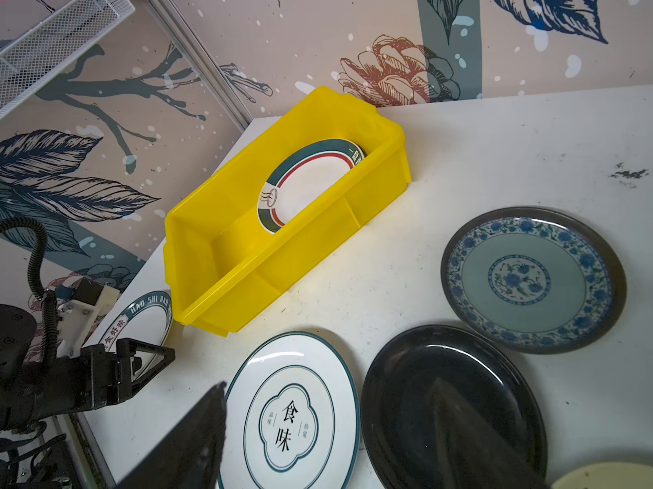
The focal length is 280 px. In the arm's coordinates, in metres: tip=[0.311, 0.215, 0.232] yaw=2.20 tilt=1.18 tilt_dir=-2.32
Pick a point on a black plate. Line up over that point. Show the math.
Black plate: pixel (434, 352)
Going straight down, the gripper lands at: (431, 447)
Gap right in the picture ≈ 0.021 m
Gap up in the picture ≈ 0.073 m
Picture right, in the arm's axes = (cos(yaw), sin(yaw)) = (cos(2.20), sin(2.20)) = (-0.589, 0.808)
Picture up, in the arm's axes = (-sin(yaw), cos(yaw)) = (-0.808, -0.589)
Move = gap right * picture right + gap up * picture up = 0.021 * (-0.589, 0.808) + 0.073 * (-0.808, -0.589) = (-0.071, -0.026) m
Goal = tip + move = (0.311, 0.215) + (-0.071, -0.026) = (0.240, 0.189) m
Length of the move = sqrt((-0.071)^2 + (-0.026)^2) = 0.076 m
Lined up before the move (within 0.02 m)? 0.076 >= 0.02, so no
